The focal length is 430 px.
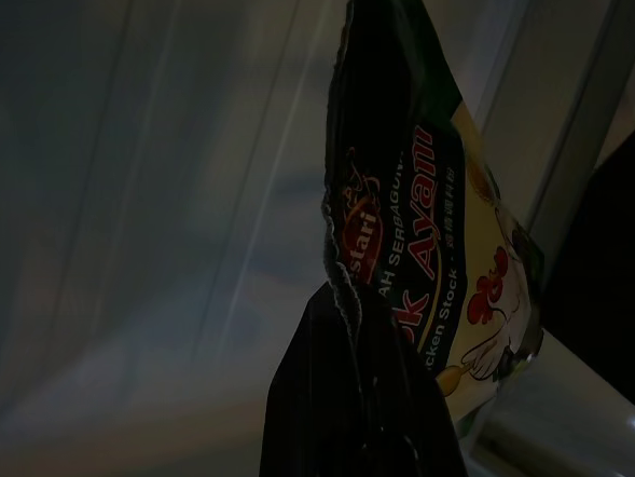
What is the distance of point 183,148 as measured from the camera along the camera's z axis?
0.644ft

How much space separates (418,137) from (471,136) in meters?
0.028

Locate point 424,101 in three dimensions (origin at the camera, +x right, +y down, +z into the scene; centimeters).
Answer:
(2.9, -3.7, 11.6)

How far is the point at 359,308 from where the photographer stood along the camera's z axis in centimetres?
7.7

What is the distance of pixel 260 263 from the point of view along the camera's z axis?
0.814 feet

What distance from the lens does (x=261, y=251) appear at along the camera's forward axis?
246 mm

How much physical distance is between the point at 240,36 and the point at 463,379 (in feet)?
0.547

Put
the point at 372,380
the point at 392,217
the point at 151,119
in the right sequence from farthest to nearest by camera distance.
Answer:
1. the point at 151,119
2. the point at 392,217
3. the point at 372,380

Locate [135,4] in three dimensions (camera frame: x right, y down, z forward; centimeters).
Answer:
(-6.8, -8.8, 15.9)

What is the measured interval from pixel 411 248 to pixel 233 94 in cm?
12.9

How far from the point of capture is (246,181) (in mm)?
225

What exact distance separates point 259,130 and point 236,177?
1.05 inches

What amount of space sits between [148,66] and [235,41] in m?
0.042

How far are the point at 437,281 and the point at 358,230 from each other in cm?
3.5

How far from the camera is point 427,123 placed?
0.119 metres

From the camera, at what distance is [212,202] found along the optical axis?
0.711ft

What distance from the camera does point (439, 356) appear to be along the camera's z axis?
126 mm

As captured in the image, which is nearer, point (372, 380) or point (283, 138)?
point (372, 380)

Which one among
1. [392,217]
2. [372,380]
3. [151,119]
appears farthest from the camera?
[151,119]

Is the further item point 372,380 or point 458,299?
point 458,299

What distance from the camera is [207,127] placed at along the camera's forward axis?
200 mm

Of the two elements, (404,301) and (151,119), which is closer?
(404,301)

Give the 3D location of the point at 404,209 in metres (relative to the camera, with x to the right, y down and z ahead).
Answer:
(0.023, -0.008, 0.113)
